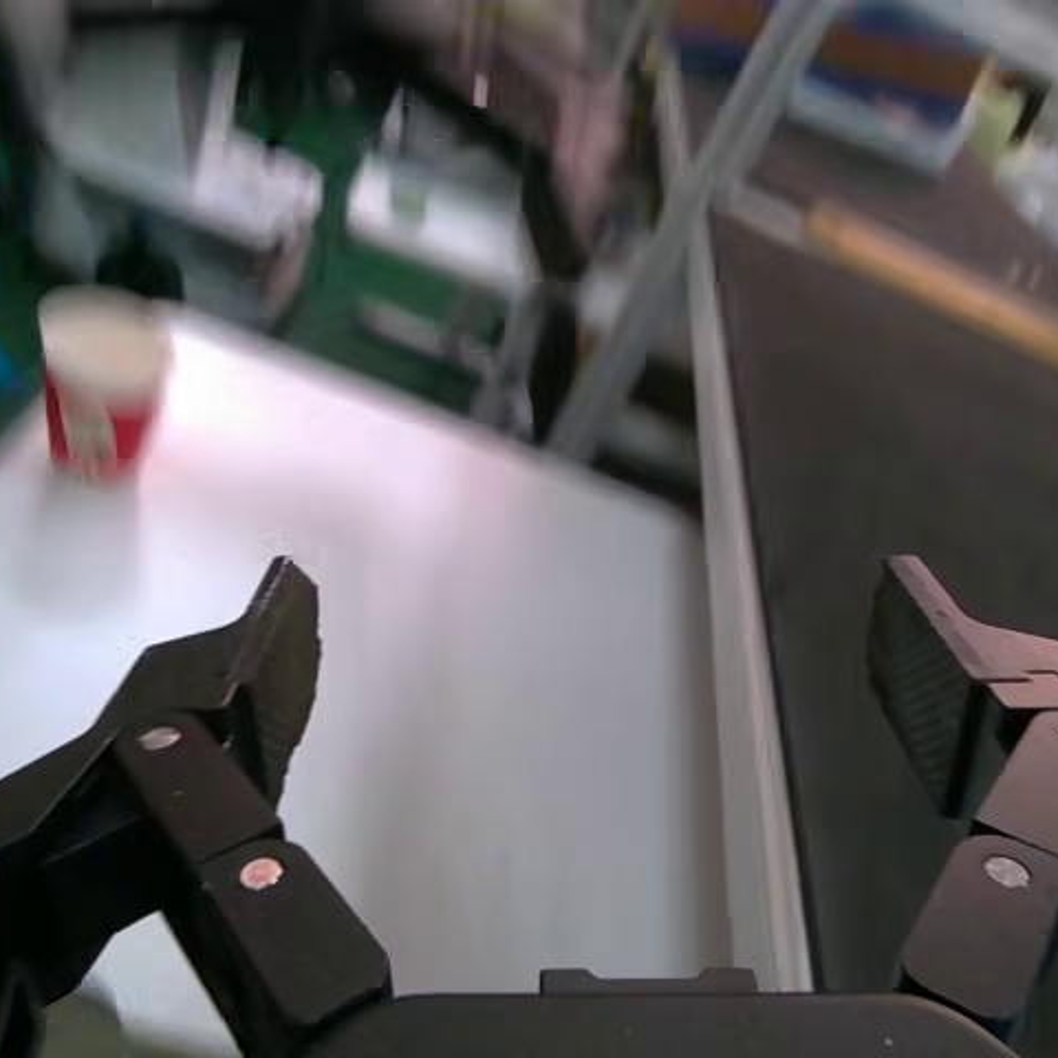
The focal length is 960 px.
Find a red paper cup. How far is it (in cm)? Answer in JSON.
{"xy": [104, 329], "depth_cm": 58.7}
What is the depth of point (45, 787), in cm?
9.7
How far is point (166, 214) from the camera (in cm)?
189.2
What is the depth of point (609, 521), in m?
0.777
